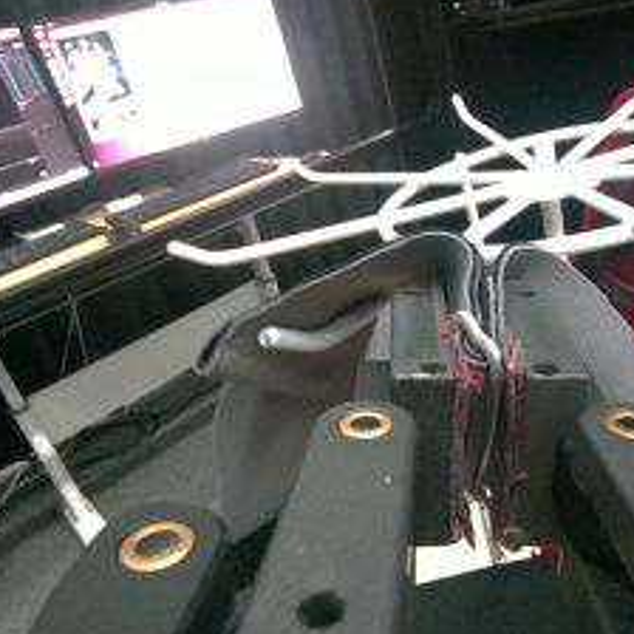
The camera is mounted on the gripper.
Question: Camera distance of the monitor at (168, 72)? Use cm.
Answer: 158.2 cm

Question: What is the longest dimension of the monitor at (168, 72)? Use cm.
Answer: 61.1 cm

